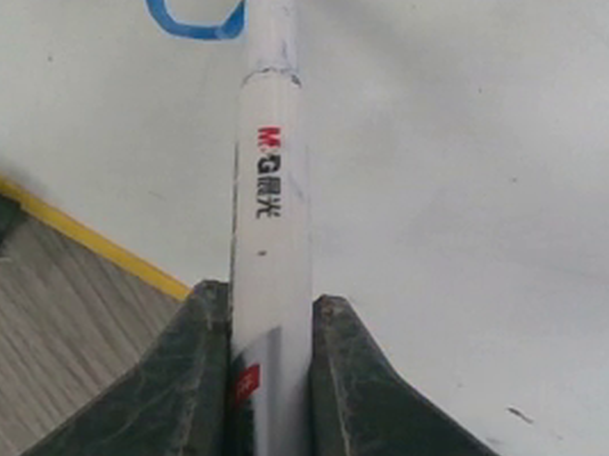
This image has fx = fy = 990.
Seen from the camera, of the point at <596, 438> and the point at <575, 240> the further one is the point at <596, 438>.
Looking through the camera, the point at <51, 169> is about 22.0 centimeters away.
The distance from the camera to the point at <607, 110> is 17.3 centimeters.
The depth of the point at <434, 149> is 18.9 centimeters.
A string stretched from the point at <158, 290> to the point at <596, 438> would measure 11.8 centimeters.
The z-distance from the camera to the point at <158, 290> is 26.4 centimeters.
